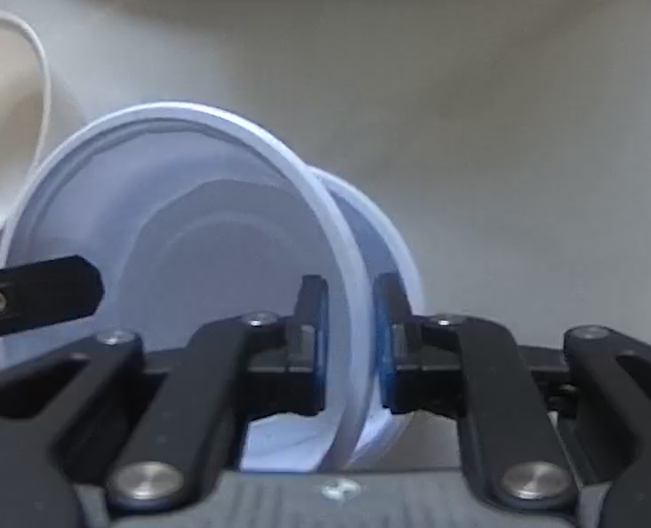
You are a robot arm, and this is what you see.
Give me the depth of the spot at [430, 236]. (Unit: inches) The depth is 9.7 inches.
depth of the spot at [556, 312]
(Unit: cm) About 22.9 centimetres.
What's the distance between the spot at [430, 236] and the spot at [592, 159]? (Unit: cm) It's about 6.7 centimetres.
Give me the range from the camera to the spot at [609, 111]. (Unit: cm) Somewhere near 22.1 centimetres.
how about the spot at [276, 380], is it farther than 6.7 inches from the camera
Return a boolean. false
